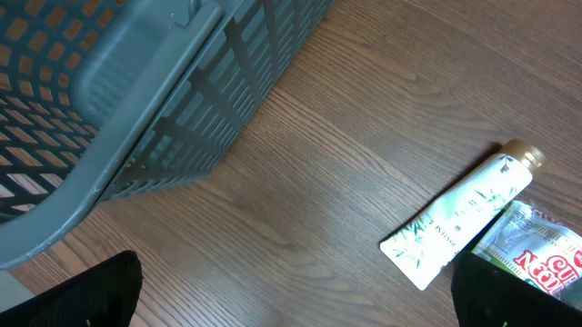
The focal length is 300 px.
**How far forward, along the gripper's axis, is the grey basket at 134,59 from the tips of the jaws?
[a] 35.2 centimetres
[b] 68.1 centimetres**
a

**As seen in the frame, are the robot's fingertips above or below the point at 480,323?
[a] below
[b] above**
b

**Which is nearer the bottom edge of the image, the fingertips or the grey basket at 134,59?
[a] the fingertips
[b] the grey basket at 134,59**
a

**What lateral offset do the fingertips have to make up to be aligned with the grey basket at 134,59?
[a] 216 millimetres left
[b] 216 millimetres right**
a

